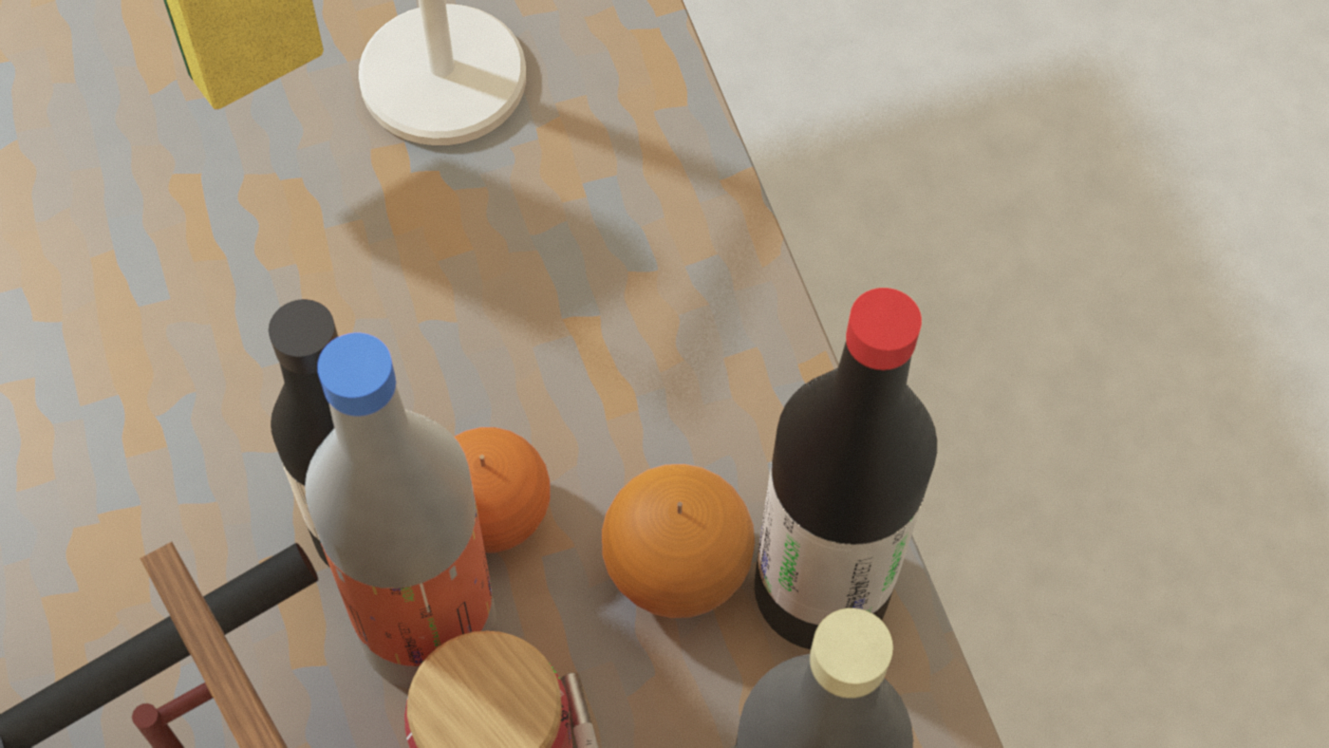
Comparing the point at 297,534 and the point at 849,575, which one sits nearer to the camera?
the point at 849,575

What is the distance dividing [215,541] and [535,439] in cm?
19.0

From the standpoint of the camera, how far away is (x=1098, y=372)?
2017 mm

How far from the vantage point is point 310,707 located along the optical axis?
1002 mm

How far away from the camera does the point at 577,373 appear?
43.33 inches

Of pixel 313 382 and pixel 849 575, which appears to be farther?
pixel 849 575

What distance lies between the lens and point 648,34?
1.220 metres

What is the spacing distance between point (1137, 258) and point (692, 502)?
123.7 centimetres

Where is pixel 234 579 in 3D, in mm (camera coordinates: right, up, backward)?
(-211, -101, -913)

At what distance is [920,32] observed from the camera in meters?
2.232

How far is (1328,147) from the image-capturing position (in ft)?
7.089

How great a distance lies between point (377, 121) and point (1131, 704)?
1.043 metres

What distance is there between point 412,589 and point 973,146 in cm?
141.0

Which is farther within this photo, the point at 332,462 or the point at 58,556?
the point at 58,556

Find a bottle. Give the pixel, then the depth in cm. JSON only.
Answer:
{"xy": [395, 515], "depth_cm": 82.9}

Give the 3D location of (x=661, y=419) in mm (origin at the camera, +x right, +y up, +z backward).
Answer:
(-2, -26, -1087)

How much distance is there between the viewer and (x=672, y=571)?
0.971 meters

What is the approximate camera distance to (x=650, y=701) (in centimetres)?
100.7
